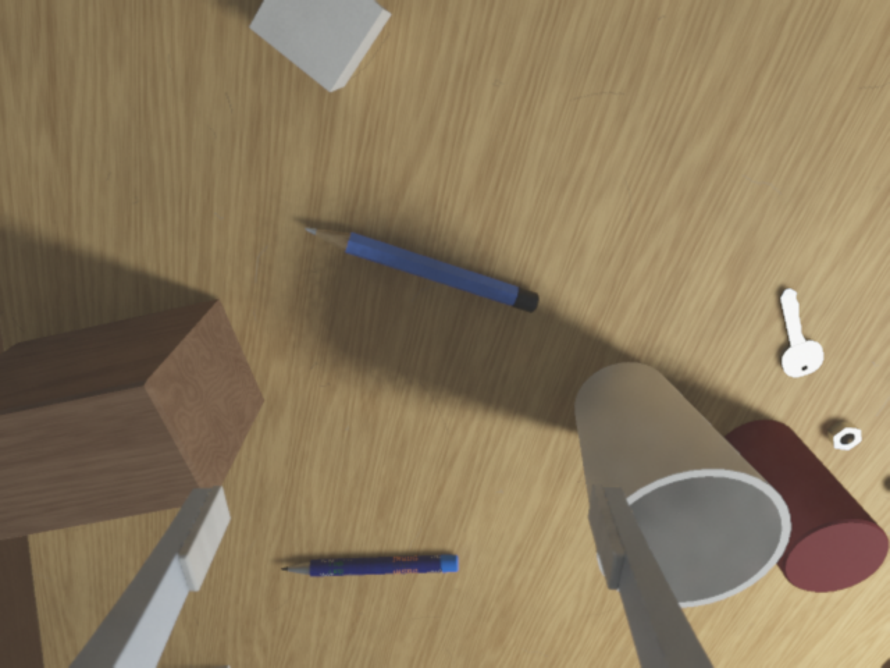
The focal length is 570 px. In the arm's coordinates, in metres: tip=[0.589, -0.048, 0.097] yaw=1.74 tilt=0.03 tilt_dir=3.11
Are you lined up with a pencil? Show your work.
Pencil: at (430, 269)
Spot straight below the gripper: (425, 275)
Gap right in the image ≈ 0.002 m
Gap up in the image ≈ 0.006 m
Image right, in the arm's axes = (cos(yaw), sin(yaw)) = (cos(1.74), sin(1.74)) = (-0.168, 0.986)
Image up, in the arm's axes = (-sin(yaw), cos(yaw)) = (-0.986, -0.168)
Move = gap right × image right + gap up × image up = 0.002 × (-0.168, 0.986) + 0.006 × (-0.986, -0.168) = (-0.006, 0.001) m
Goal = tip + move = (0.589, -0.048) + (-0.006, 0.001) = (0.583, -0.047) m
Length of the move = √((-0.006)² + 0.001²) = 0.006 m
Lined up (within 0.02 m)? 0.006 < 0.02, so yes
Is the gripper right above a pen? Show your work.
Pen: at (377, 565)
Spot straight below the gripper: (425, 275)
Gap right in the image ≈ -0.033 m
Gap up in the image ≈ -0.182 m
Image right, in the arm's axes = (cos(yaw), sin(yaw)) = (cos(1.74), sin(1.74)) = (-0.168, 0.986)
Image up, in the arm's axes = (-sin(yaw), cos(yaw)) = (-0.986, -0.168)
Move = gap right × image right + gap up × image up = -0.033 × (-0.168, 0.986) + (-0.182) × (-0.986, -0.168) = (0.185, -0.002) m
Goal = tip + move = (0.589, -0.048) + (0.185, -0.002) = (0.774, -0.050) m
Length of the move = √(0.185² + (-0.002)²) = 0.185 m
Lined up (within 0.02 m)? 0.185 ≥ 0.02, so no
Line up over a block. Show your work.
Block: at (321, 34)
Spot straight below the gripper: (425, 275)
Gap right in the image ≈ -0.032 m
Gap up in the image ≈ 0.099 m
Image right, in the arm's axes = (cos(yaw), sin(yaw)) = (cos(1.74), sin(1.74)) = (-0.168, 0.986)
Image up, in the arm's axes = (-sin(yaw), cos(yaw)) = (-0.986, -0.168)
Move = gap right × image right + gap up × image up = -0.032 × (-0.168, 0.986) + 0.099 × (-0.986, -0.168) = (-0.092, -0.048) m
Goal = tip + move = (0.589, -0.048) + (-0.092, -0.048) = (0.497, -0.096) m
Length of the move = √((-0.092)² + (-0.048)²) = 0.104 m
Lined up before the move (within 0.02 m)? 0.104 ≥ 0.02, so no
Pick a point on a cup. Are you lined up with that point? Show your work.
Cup: at (684, 517)
Spot straight below the gripper: (425, 275)
Gap right in the image ≈ 0.116 m
Gap up in the image ≈ -0.096 m
Image right, in the arm's axes = (cos(yaw), sin(yaw)) = (cos(1.74), sin(1.74)) = (-0.168, 0.986)
Image up, in the arm's axes = (-sin(yaw), cos(yaw)) = (-0.986, -0.168)
Move = gap right × image right + gap up × image up = 0.116 × (-0.168, 0.986) + (-0.096) × (-0.986, -0.168) = (0.075, 0.131) m
Goal = tip + move = (0.589, -0.048) + (0.075, 0.131) = (0.664, 0.083) m
Length of the move = √(0.075² + 0.131²) = 0.151 m
Lined up (within 0.02 m)? 0.151 ≥ 0.02, so no
